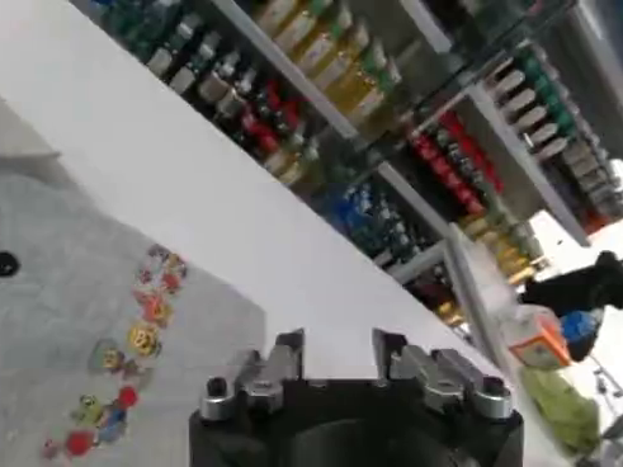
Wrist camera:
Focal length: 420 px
**Give me the depth of the shirt at (26, 330). (in millimetres) Leave out the unit.**
220

**Could you check if pixel (386, 279) is closer to the camera than 1500 mm? Answer yes or no.**
yes

**Pixel (487, 296) or pixel (177, 447), which one's closer?**
pixel (177, 447)

**Give the depth of pixel (119, 428) relative to the camera. (in millimetres) Leave out the unit.**
228

**camera to pixel (60, 206) distance pls
(in millimetres) Leave out the unit.**
277

**Judging by depth only, is pixel (563, 250) nearer to the viewer than pixel (366, 141)? Answer yes or no.**
no

**What's the straight distance from pixel (386, 279) over to the shirt at (26, 330) (millimetres)? Leave out the unit.**
497

**If you stretched a string from pixel (487, 296) straight to pixel (366, 141), how long would it be (millimetres)? Leave out the unit.**
562

